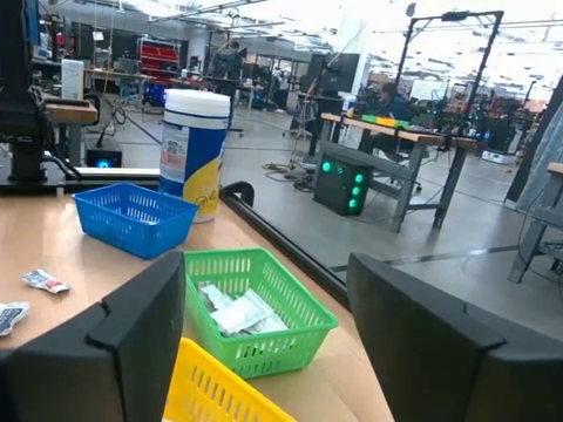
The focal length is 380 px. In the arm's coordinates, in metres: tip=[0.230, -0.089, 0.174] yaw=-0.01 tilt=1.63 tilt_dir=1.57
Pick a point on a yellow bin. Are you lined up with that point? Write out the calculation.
Yellow bin: at (210, 396)
Going straight down, the gripper lands: below the image
Error right in the image ≈ 0.001 m
Error up in the image ≈ 0.117 m
Image right, in the arm's axes = (cos(yaw), sin(yaw)) = (cos(-0.01), sin(-0.01)) = (1.000, -0.010)
Image up, in the arm's axes = (-sin(yaw), cos(yaw)) = (0.010, 1.000)
Move = error right × image right + error up × image up = 0.001 × (1.000, -0.010) + 0.117 × (0.010, 1.000) = (0.002, 0.117) m
Target = tip + move = (0.230, -0.089) + (0.002, 0.117) = (0.232, 0.028) m
Distance to move = √(0.002² + 0.117²) = 0.117 m
Lined up (within 0.02 m)? 0.117 ≥ 0.02, so no
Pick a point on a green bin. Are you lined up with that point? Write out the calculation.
Green bin: at (257, 355)
Going straight down, the gripper lands: below the image
Error right in the image ≈ 0.042 m
Error up in the image ≈ 0.185 m
Image right, in the arm's axes = (cos(yaw), sin(yaw)) = (cos(-0.01), sin(-0.01)) = (1.000, -0.010)
Image up, in the arm's axes = (-sin(yaw), cos(yaw)) = (0.010, 1.000)
Move = error right × image right + error up × image up = 0.042 × (1.000, -0.010) + 0.185 × (0.010, 1.000) = (0.044, 0.185) m
Target = tip + move = (0.230, -0.089) + (0.044, 0.185) = (0.274, 0.096) m
Distance to move = √(0.044² + 0.185²) = 0.190 m
Lined up (within 0.02 m)? 0.190 ≥ 0.02, so no
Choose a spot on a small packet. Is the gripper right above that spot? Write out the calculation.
Small packet: at (39, 279)
Going straight down, the gripper lands: below the image
Error right in the image ≈ -0.204 m
Error up in the image ≈ 0.303 m
Image right, in the arm's axes = (cos(yaw), sin(yaw)) = (cos(-0.01), sin(-0.01)) = (1.000, -0.010)
Image up, in the arm's axes = (-sin(yaw), cos(yaw)) = (0.010, 1.000)
Move = error right × image right + error up × image up = -0.204 × (1.000, -0.010) + 0.303 × (0.010, 1.000) = (-0.201, 0.305) m
Target = tip + move = (0.230, -0.089) + (-0.201, 0.305) = (0.029, 0.216) m
Distance to move = √((-0.201)² + 0.305²) = 0.365 m
Lined up (within 0.02 m)? 0.365 ≥ 0.02, so no
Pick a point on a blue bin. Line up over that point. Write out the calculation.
Blue bin: at (146, 235)
Going straight down, the gripper lands: below the image
Error right in the image ≈ -0.098 m
Error up in the image ≈ 0.379 m
Image right, in the arm's axes = (cos(yaw), sin(yaw)) = (cos(-0.01), sin(-0.01)) = (1.000, -0.010)
Image up, in the arm's axes = (-sin(yaw), cos(yaw)) = (0.010, 1.000)
Move = error right × image right + error up × image up = -0.098 × (1.000, -0.010) + 0.379 × (0.010, 1.000) = (-0.094, 0.380) m
Target = tip + move = (0.230, -0.089) + (-0.094, 0.380) = (0.136, 0.291) m
Distance to move = √((-0.094)² + 0.380²) = 0.391 m
Already lined up (within 0.02 m)? 0.391 ≥ 0.02, so no
